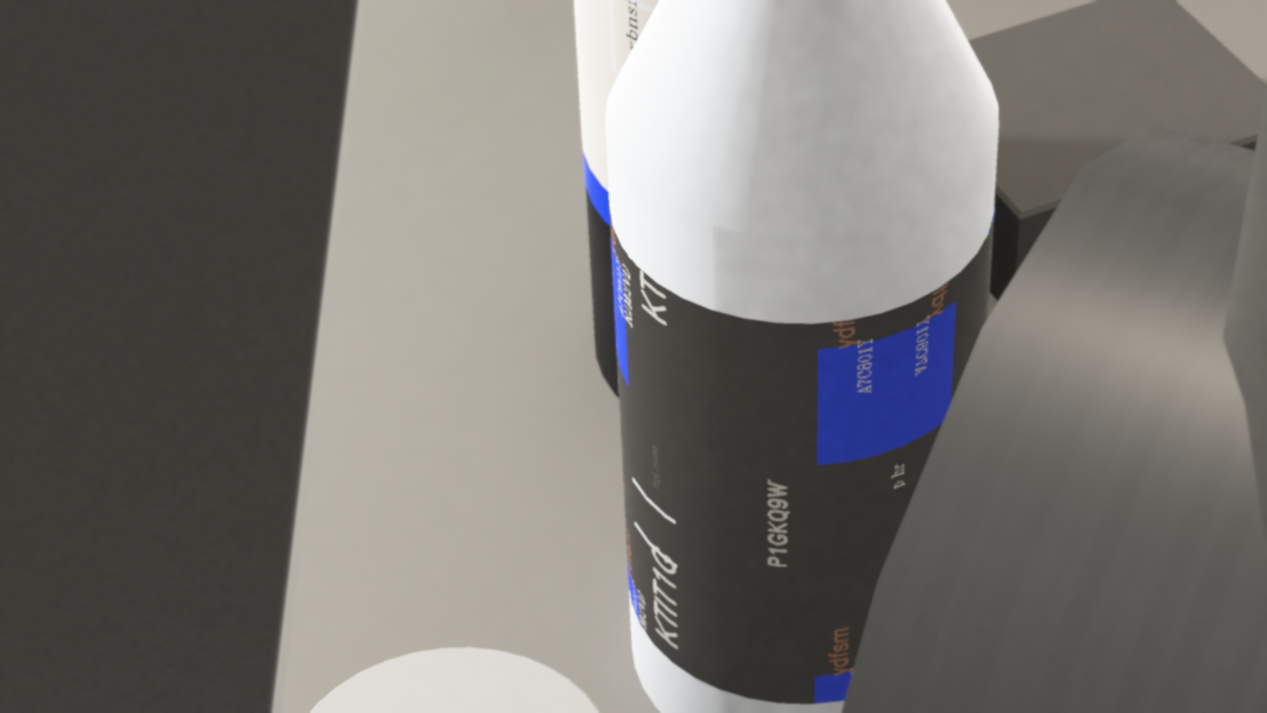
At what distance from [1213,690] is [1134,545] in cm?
1.3

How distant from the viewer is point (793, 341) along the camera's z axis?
405 mm

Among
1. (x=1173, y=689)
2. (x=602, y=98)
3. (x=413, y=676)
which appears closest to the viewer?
(x=1173, y=689)

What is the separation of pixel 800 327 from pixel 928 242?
21mm

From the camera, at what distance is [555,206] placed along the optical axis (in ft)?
1.875

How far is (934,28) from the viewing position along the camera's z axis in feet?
1.295

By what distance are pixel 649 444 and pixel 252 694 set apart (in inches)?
49.04

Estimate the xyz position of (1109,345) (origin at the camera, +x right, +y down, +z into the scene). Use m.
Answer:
(0.039, -0.001, 0.242)

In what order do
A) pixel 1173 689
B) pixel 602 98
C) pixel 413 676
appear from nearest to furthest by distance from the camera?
pixel 1173 689 < pixel 413 676 < pixel 602 98

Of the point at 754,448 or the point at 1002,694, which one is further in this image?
the point at 754,448

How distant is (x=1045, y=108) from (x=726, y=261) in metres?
0.167

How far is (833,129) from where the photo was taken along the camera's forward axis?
15.29 inches

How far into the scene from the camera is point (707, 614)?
447mm

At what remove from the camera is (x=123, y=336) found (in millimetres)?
1882

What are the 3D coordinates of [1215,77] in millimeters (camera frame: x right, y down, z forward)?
(109, -52, 554)

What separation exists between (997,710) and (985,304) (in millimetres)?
195

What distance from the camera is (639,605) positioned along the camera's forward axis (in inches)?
18.28

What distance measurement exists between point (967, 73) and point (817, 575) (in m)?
0.080

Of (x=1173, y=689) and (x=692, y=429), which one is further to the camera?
(x=692, y=429)

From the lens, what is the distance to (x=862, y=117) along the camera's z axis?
0.389m

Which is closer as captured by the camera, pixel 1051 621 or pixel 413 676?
pixel 1051 621

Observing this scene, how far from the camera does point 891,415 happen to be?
41.7 cm

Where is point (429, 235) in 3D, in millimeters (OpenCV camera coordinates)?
(-39, -23, 566)
